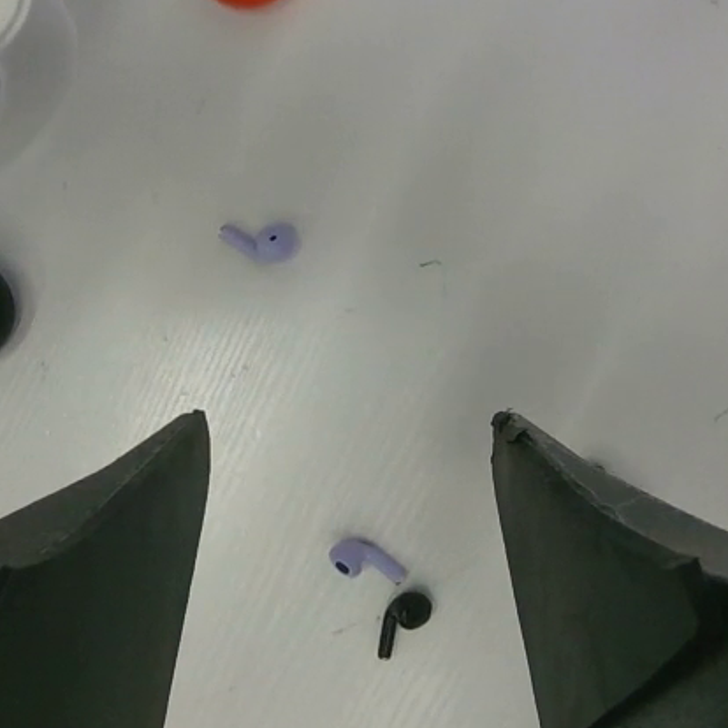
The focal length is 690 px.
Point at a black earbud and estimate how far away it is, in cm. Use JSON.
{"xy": [412, 609], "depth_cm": 28.3}
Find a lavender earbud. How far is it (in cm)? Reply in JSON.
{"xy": [352, 553], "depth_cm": 28.5}
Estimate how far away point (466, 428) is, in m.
0.288
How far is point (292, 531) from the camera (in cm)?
29.5
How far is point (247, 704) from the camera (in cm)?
29.6
